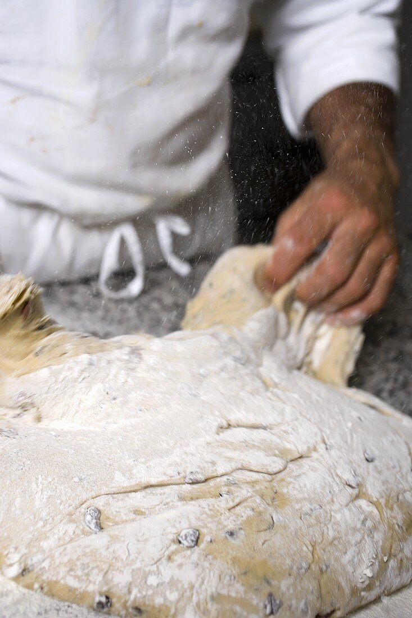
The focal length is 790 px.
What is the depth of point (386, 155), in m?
0.639
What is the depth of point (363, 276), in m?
0.642
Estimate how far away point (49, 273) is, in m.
0.665
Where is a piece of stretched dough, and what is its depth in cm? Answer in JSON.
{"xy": [248, 298], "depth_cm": 59.3}
